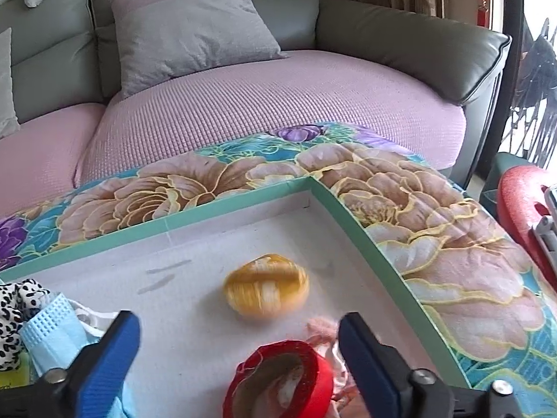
<question>If the round orange puff is struck on the side facing away from the blue face mask, which way does it get knocked from the camera's view, right or left?
(A) left
(B) right</question>
<answer>A</answer>
<question>If you rotated this photo by 180 degrees, would the round orange puff be the higher of the two, compared with the red tape roll?
(A) yes
(B) no</question>
<answer>B</answer>
<question>Using a depth slice that isolates whichever of the blue face mask and the round orange puff is nearer, would the slice contain the round orange puff?
(A) yes
(B) no</question>
<answer>B</answer>
<question>Under the convention that brightness falls off with distance from the lens in a depth image, which object shows up more dimly, the round orange puff or the blue face mask?
(A) the blue face mask
(B) the round orange puff</question>
<answer>B</answer>
<question>If the blue face mask and the round orange puff traded places, would the blue face mask end up to the left or right of the round orange puff?
(A) right
(B) left</question>
<answer>A</answer>
<question>In pixel coordinates with the origin at the top-left and y increasing downward, which has the larger y value: the round orange puff or the red tape roll?
(A) the red tape roll
(B) the round orange puff</question>
<answer>A</answer>
